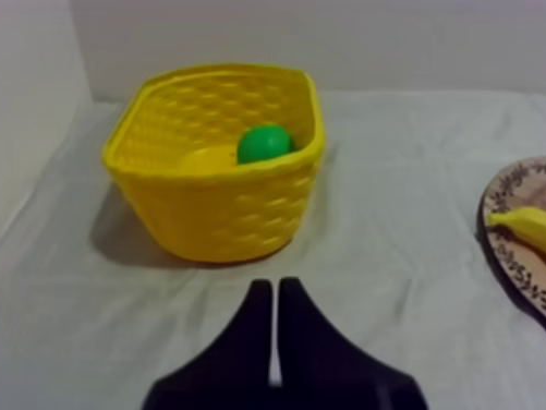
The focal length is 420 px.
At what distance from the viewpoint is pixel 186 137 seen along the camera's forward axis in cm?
52.0

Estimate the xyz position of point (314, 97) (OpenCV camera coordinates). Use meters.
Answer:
(0.040, -0.103, 0.396)

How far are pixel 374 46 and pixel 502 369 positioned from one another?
20.61 inches

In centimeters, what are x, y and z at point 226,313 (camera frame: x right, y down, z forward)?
(-3.9, 9.1, 34.5)

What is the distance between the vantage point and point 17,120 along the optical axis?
48.0cm

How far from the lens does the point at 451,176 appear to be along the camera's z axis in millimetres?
478

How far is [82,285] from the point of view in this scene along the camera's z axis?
37.5 centimetres

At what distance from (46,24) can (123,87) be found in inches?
7.42

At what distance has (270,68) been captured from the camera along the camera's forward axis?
18.79 inches

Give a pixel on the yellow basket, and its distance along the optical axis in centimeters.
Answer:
(213,196), 32.0 centimeters

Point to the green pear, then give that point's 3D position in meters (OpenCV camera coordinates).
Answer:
[264,143], at (-0.009, -0.064, 0.439)

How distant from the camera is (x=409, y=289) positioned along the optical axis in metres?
0.353

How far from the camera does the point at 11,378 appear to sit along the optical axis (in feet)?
0.947

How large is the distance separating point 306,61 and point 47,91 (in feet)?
1.341

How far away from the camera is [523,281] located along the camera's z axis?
332 millimetres

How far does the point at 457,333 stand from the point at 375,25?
1.619ft

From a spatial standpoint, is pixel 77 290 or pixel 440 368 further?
pixel 77 290

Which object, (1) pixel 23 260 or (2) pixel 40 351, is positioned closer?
(2) pixel 40 351
